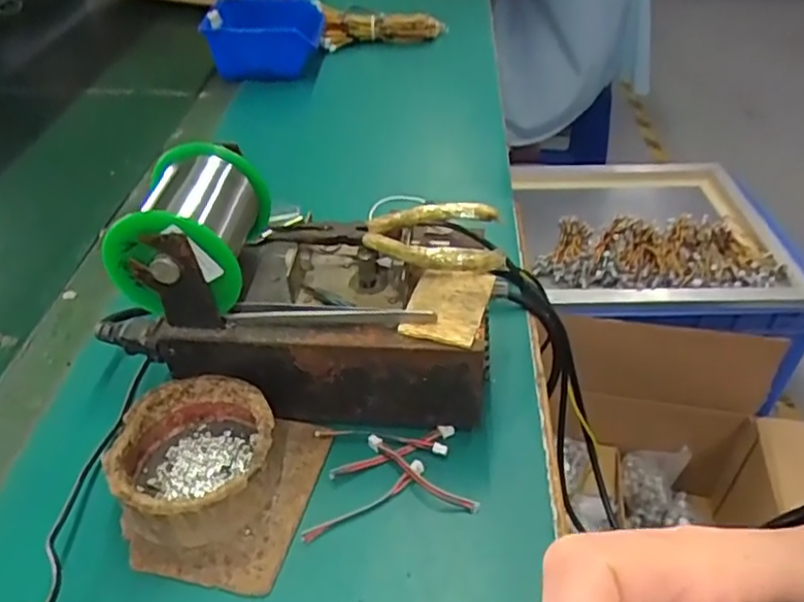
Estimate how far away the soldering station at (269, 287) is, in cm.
38.8
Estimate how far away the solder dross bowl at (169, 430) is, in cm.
35.1
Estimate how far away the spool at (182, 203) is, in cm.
36.2
